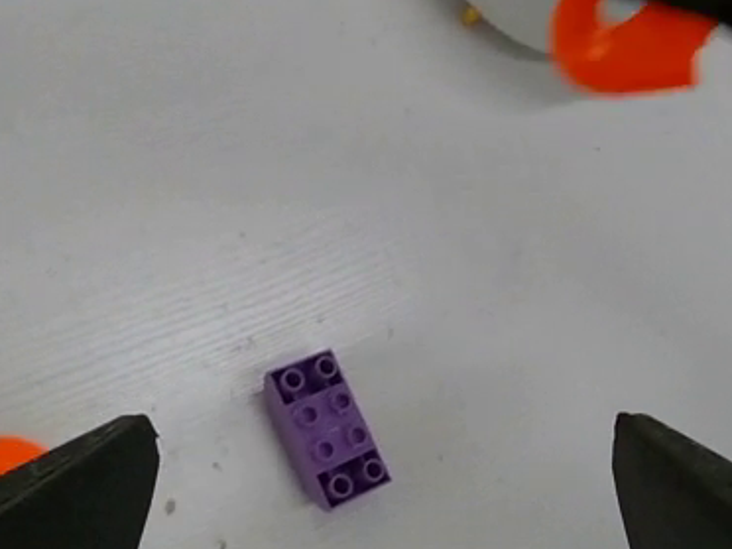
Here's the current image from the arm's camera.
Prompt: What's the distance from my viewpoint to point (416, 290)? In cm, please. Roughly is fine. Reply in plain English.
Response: I'd estimate 38 centimetres.

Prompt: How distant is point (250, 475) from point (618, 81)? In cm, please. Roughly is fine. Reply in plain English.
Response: They're about 21 centimetres apart.

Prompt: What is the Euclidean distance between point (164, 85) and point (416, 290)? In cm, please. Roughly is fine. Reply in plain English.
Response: Approximately 15 centimetres.

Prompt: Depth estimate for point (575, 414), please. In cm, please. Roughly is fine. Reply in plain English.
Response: Estimated at 39 centimetres.

